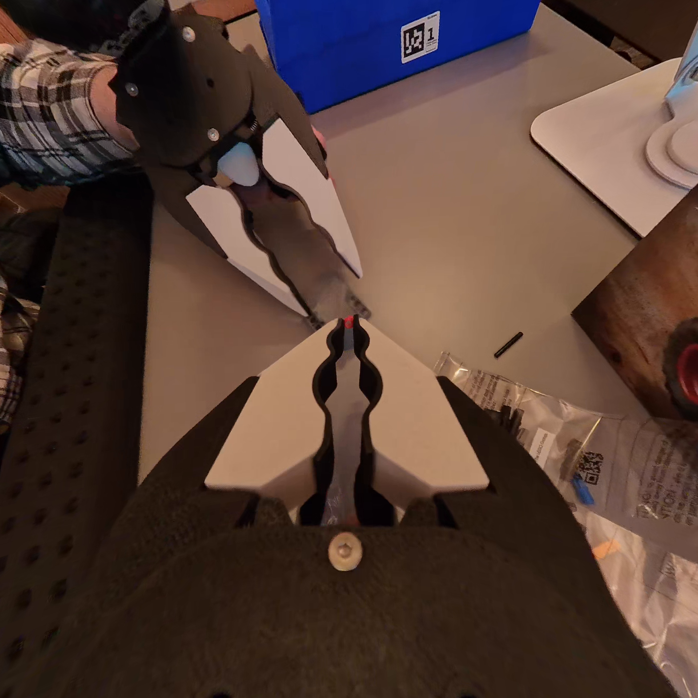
What's the z-distance of the point at (193, 405) from the camera? Tell me briefly.

Around 8.7 inches.

What's the distance from my viewpoint to the point at (688, 98)? Answer in a sentence.

Its depth is about 9.3 inches.

In the actual world, the point at (193, 405) is how far from the point at (556, 354)? Tell me briefly.

Around 10.0 inches.

Does the point at (449, 233) appear deeper in the image than the point at (556, 354)? Yes or no?

yes

Quick sanity check: the point at (127, 141) more than 20 inches out from the camera? Yes or no?

no

Say the depth of the point at (634, 480). Tell me briefly.

About 5.0 inches.

camera to the point at (21, 75) distance pls
Tell me briefly.

Estimated at 10.2 inches.

